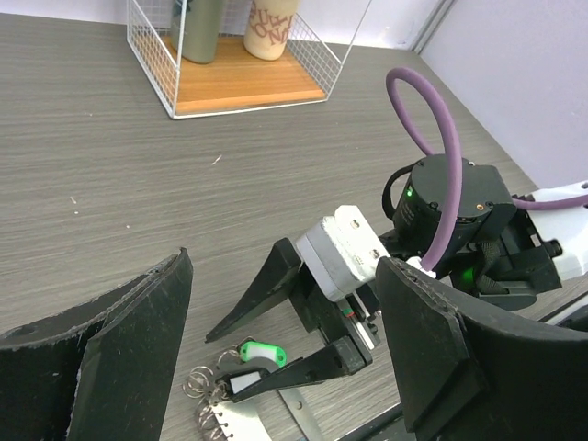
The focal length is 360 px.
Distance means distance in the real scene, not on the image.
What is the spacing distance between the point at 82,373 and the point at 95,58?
60.8 cm

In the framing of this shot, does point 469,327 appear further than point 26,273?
No

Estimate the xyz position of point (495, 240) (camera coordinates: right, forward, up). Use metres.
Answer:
(0.145, 0.258, -0.013)

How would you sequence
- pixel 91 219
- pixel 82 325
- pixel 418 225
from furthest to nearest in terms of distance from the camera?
pixel 91 219, pixel 418 225, pixel 82 325

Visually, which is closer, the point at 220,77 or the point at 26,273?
the point at 26,273

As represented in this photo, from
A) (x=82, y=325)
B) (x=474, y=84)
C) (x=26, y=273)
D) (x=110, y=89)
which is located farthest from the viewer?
(x=474, y=84)

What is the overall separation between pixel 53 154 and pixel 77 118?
0.069m

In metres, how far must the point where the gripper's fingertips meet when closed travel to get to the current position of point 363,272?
0.049

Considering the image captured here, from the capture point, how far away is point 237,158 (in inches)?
20.45

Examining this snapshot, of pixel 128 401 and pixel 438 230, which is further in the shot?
pixel 438 230

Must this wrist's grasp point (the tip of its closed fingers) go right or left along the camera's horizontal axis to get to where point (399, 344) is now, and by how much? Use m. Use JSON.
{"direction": "right", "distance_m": 0.039}

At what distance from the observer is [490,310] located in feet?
0.290

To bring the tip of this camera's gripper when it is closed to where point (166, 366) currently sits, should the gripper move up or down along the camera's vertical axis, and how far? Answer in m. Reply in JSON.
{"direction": "down", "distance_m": 0.028}

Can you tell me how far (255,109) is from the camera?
0.596 meters

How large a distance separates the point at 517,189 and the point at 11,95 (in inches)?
34.44

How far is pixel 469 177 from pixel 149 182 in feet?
1.189

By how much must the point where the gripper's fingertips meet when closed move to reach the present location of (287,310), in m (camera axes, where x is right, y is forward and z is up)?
(-0.005, 0.259, -0.082)

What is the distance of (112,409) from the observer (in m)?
0.080

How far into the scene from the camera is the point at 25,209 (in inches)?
14.72

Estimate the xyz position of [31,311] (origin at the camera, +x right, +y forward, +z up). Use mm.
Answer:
(-239, 323, -81)

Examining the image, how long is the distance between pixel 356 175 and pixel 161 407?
1.676ft

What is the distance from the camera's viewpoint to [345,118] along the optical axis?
672 millimetres

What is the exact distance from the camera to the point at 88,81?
20.05 inches

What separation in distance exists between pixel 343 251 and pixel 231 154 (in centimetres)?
37.2

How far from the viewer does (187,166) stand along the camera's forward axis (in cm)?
48.0

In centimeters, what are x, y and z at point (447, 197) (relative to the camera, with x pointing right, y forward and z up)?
(8.6, 20.2, 1.4)

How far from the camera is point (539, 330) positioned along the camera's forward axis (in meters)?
0.071
